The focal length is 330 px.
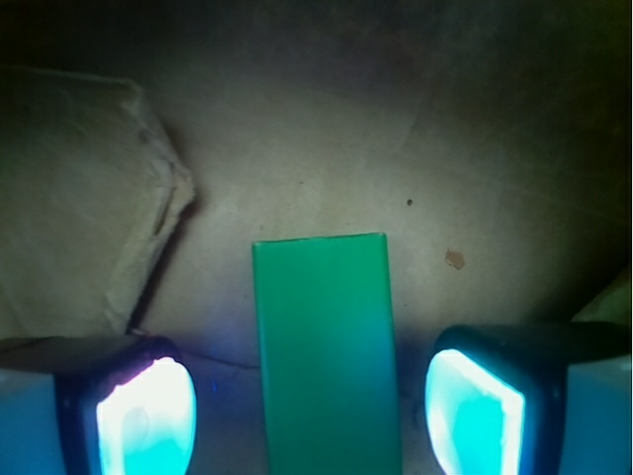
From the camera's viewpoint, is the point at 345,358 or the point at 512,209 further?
the point at 512,209

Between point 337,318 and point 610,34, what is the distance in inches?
3.51

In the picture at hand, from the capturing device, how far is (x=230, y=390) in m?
0.078

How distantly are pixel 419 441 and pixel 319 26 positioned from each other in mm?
106

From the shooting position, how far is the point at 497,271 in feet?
0.289

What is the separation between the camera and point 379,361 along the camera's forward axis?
0.069 m

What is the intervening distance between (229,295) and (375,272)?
36 mm

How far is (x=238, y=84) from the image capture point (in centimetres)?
8.0

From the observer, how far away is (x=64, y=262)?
76 mm

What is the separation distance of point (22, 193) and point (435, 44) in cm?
10.5

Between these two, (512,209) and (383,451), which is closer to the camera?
(383,451)

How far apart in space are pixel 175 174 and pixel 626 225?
134 millimetres

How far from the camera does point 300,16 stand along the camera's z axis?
7.1 cm

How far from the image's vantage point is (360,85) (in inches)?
3.17

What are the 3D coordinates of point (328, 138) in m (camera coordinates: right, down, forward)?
(0.007, -0.027, 0.084)

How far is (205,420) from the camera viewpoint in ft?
0.253

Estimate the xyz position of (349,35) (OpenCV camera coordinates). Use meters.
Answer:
(0.011, -0.048, 0.073)

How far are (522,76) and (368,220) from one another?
0.168 feet

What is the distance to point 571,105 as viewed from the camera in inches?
3.04

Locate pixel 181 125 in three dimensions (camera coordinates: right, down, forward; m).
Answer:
(-0.030, -0.029, 0.080)
